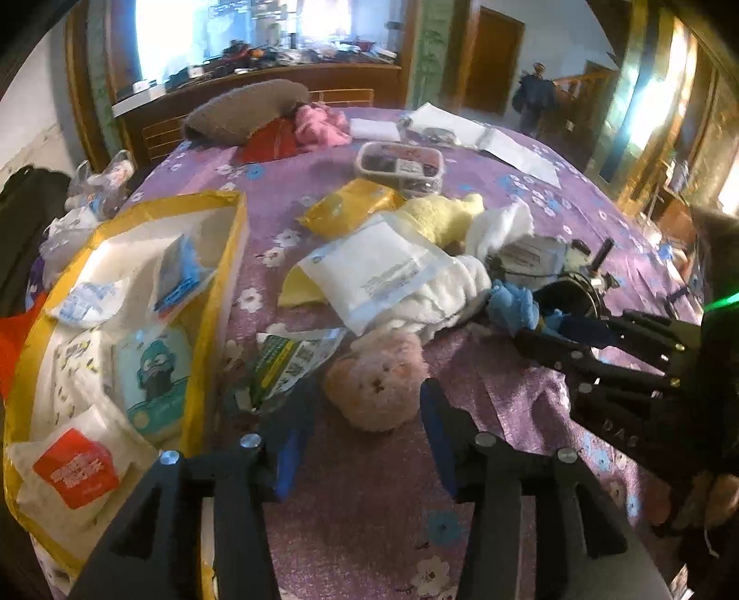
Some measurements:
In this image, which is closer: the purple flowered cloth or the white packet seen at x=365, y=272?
purple flowered cloth

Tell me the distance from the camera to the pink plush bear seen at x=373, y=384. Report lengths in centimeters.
13.9

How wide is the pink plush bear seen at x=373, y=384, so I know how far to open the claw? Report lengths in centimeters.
5.5

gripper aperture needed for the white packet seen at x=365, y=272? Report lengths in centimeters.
7.6

